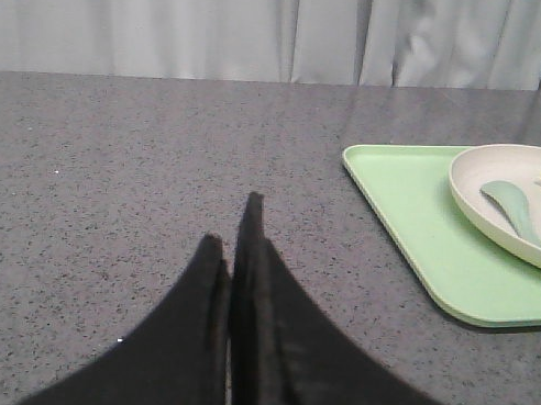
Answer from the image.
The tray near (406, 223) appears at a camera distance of 499 millimeters.
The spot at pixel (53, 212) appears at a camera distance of 450 millimeters.
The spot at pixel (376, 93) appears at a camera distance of 806 millimeters.
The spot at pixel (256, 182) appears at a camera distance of 534 millimeters.
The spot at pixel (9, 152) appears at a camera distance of 530 millimeters.
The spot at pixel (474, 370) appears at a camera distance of 363 millimeters.
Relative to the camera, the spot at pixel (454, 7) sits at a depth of 802 millimeters.
